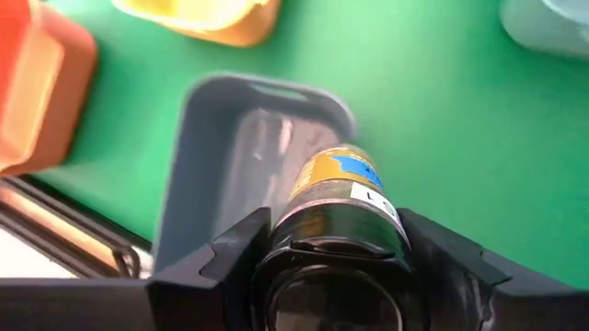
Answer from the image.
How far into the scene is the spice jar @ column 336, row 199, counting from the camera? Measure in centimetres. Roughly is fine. 9
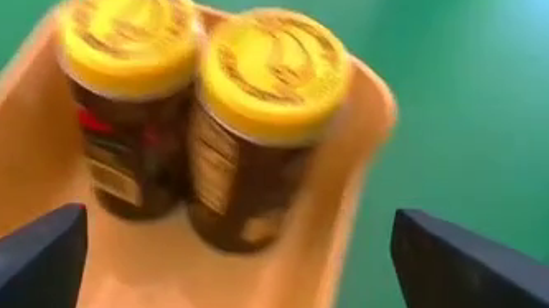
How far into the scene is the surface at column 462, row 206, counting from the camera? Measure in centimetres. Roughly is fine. 29
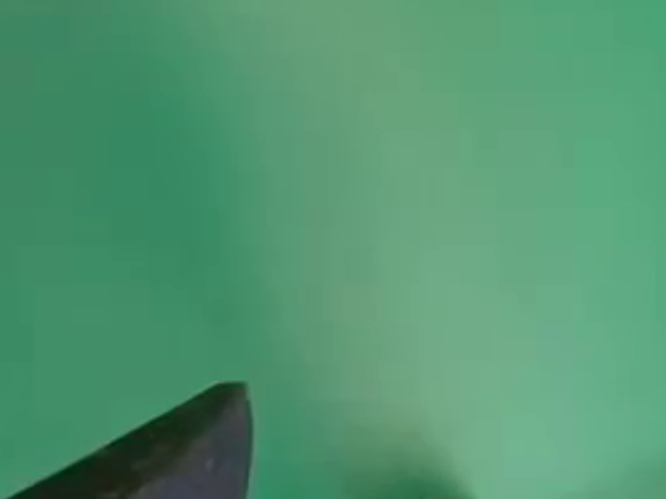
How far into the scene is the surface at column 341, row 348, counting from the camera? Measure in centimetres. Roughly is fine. 25
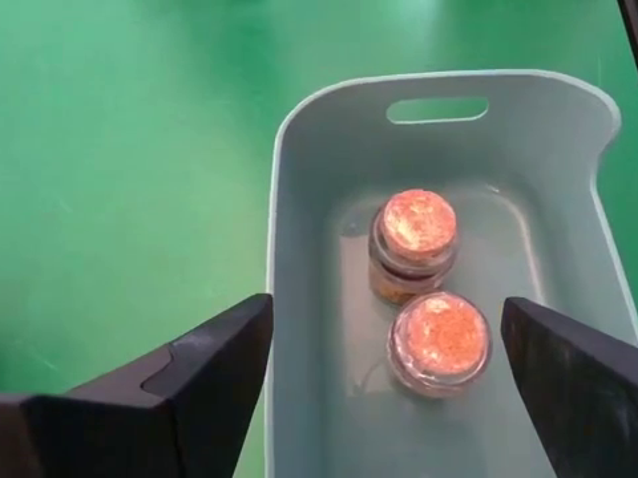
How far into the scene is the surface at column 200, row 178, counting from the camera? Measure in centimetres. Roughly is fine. 27
